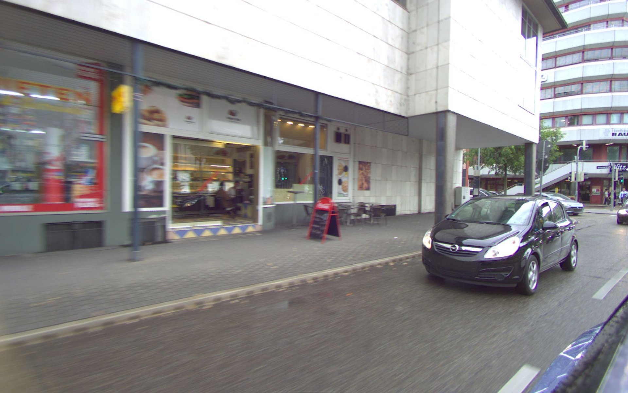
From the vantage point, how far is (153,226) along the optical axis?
764 centimetres

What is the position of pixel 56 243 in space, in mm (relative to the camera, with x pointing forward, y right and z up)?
(6415, -4998, -958)

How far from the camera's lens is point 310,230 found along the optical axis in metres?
8.48

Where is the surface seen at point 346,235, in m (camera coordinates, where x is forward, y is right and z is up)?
(9.19, 1.05, -1.16)

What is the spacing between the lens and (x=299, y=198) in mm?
11647

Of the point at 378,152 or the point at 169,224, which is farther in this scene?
the point at 378,152

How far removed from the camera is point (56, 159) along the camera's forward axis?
20.5 ft

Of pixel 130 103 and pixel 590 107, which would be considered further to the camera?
pixel 590 107

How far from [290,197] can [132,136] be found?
5522mm

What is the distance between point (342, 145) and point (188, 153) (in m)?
5.80

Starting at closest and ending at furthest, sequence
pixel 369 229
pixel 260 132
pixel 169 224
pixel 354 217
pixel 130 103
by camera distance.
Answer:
pixel 130 103 → pixel 169 224 → pixel 260 132 → pixel 369 229 → pixel 354 217

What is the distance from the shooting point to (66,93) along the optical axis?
249 inches

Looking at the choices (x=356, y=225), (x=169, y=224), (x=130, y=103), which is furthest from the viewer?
(x=356, y=225)

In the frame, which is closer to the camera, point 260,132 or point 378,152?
point 260,132

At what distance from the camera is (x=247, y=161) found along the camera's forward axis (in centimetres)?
1084

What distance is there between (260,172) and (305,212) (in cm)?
211

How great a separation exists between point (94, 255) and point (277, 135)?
6.28 metres

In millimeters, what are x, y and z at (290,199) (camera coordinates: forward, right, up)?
(11383, -678, -246)

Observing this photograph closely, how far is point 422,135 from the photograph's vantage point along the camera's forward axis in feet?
52.0

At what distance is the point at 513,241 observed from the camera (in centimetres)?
482

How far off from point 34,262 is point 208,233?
3542 millimetres

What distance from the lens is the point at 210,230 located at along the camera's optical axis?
27.4 ft

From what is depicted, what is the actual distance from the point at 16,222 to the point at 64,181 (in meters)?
1.01
